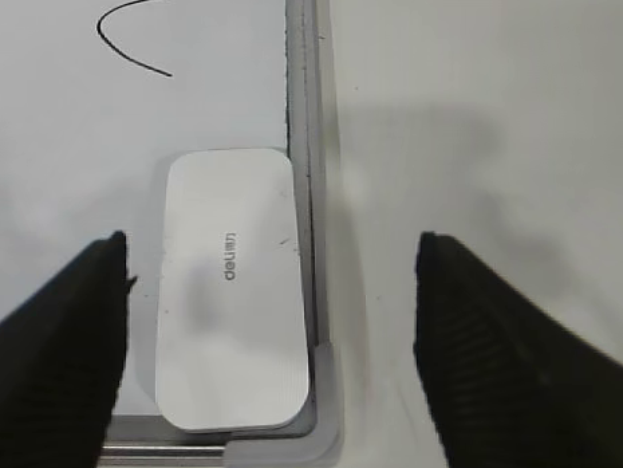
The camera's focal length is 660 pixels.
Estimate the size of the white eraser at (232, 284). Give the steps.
Real span ≈ 13.2 cm
Opposite edges: (232, 150), (232, 429)
Span in pixels = 429 - 150 = 279 px
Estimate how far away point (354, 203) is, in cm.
35.3
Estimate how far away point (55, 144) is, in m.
0.37
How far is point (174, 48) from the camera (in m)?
0.41
